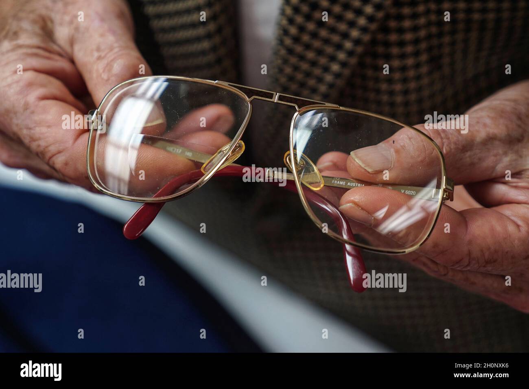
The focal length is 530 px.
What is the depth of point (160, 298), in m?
0.256
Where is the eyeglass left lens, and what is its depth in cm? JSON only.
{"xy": [161, 134], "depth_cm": 20.1}
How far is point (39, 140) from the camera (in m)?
0.206
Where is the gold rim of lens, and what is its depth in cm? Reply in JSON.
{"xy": [195, 183], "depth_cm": 19.6}
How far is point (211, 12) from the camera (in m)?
0.233
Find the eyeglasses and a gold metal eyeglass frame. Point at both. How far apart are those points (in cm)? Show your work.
Eyeglasses: at (320, 161), depth ≈ 20.3 cm
Gold metal eyeglass frame: at (290, 163), depth ≈ 20.3 cm
Gap across the image ≈ 1.1 cm
Depth gap = 20.3 − 20.3 = 0.0 cm
Straight-line distance = √(gap across the image² + depth gap²) = √(1.1² + 0.0²) = 1.1 cm
